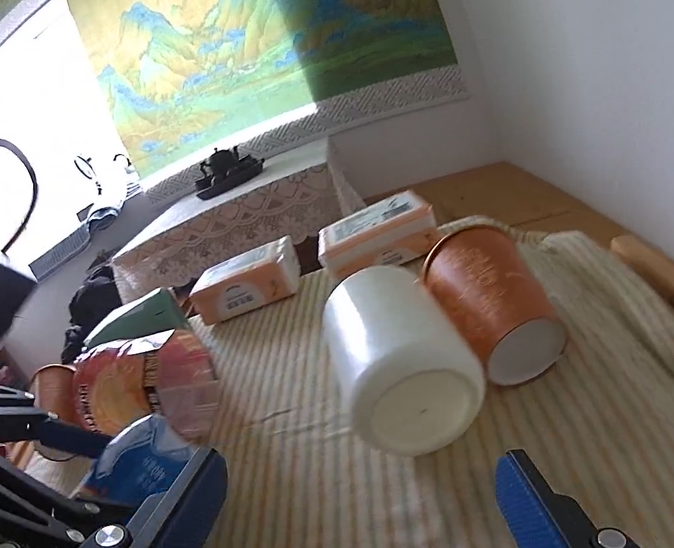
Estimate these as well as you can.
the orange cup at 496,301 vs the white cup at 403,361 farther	orange cup
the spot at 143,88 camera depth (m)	1.570
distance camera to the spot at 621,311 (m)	0.261
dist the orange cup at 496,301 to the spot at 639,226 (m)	0.991
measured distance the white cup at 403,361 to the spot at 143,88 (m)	1.887
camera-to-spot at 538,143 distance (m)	1.344
